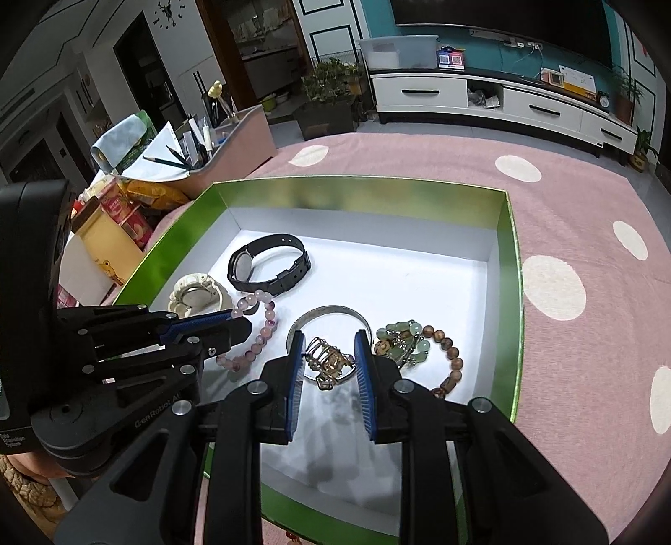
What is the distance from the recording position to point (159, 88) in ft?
8.06

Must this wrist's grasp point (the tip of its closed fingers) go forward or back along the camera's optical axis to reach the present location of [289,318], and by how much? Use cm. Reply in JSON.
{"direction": "forward", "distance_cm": 7.4}

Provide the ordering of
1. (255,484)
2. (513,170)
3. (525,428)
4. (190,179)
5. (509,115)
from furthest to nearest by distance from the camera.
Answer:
(509,115), (190,179), (513,170), (525,428), (255,484)

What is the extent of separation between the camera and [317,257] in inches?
9.34

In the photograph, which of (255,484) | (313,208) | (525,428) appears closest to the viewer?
(255,484)

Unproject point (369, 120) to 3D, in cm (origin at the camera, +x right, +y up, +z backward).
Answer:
(27.0, 109.1, -160.7)

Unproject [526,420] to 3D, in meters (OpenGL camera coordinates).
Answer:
(0.124, -0.095, -0.108)

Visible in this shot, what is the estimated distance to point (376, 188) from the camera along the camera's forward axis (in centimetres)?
18.0

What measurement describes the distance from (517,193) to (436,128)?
1.44 meters

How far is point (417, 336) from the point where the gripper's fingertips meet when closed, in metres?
0.06

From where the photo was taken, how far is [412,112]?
138.9 cm

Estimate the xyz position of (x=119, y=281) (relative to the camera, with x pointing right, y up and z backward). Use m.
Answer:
(-0.317, -0.014, -0.288)

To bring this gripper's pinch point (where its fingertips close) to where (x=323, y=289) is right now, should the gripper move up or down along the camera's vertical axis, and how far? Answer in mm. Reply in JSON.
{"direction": "up", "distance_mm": 23}

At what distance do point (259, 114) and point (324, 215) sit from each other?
0.29 m

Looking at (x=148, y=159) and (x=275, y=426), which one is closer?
(x=275, y=426)

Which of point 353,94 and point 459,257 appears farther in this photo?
point 353,94

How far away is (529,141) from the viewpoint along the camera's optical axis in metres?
1.09

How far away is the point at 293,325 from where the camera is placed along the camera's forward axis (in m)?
0.19

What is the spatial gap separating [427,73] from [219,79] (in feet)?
6.30

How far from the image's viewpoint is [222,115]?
384 millimetres

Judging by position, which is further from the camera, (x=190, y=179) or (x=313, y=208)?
(x=190, y=179)

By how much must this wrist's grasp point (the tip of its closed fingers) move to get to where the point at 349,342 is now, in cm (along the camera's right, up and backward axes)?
(1.1, -1.3, -4.8)

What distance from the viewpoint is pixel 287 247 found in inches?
10.10

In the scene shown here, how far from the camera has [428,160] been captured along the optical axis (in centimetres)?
31.1

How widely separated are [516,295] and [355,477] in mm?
134

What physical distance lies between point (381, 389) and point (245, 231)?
0.850 ft

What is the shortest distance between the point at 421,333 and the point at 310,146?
0.36m
